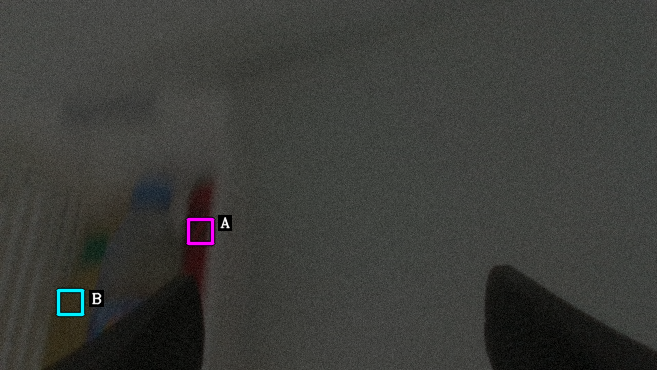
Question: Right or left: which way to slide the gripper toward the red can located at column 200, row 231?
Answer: left

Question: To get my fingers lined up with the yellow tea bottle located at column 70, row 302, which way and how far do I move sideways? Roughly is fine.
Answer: left by 9 inches

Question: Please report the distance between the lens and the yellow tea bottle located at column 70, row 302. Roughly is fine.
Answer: about 16 inches

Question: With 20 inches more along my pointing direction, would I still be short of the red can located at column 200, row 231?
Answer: no

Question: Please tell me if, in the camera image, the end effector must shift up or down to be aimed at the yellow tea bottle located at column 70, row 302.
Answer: down

